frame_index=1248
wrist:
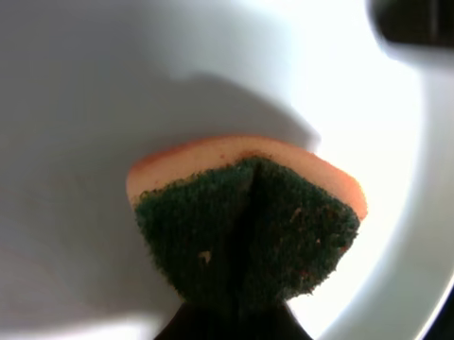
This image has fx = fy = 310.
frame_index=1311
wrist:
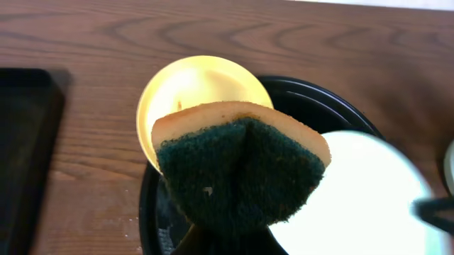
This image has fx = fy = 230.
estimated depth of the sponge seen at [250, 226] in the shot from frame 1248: 7.5cm
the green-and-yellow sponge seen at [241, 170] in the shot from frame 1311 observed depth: 7.0cm
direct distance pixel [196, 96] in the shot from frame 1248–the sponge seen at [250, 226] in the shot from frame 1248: 3.6cm
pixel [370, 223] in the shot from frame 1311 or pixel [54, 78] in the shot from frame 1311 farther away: pixel [54, 78] in the shot from frame 1311
